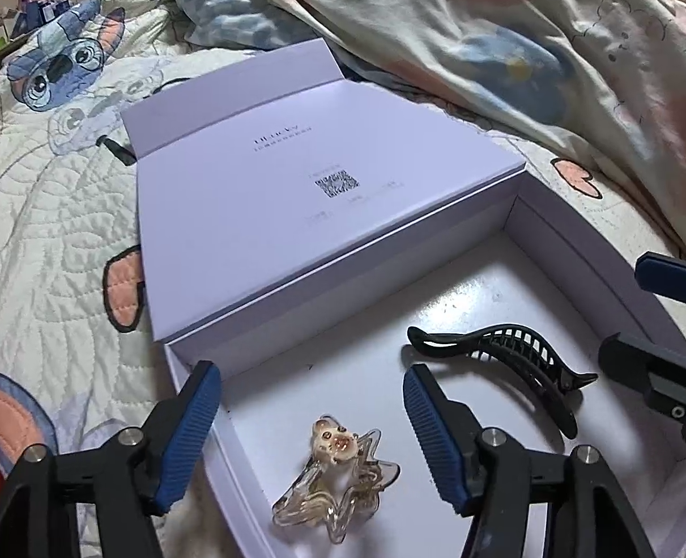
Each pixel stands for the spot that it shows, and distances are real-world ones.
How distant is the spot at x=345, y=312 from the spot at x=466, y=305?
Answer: Around 2.9 in
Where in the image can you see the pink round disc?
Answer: Can't see any pink round disc
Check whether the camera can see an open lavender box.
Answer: Yes
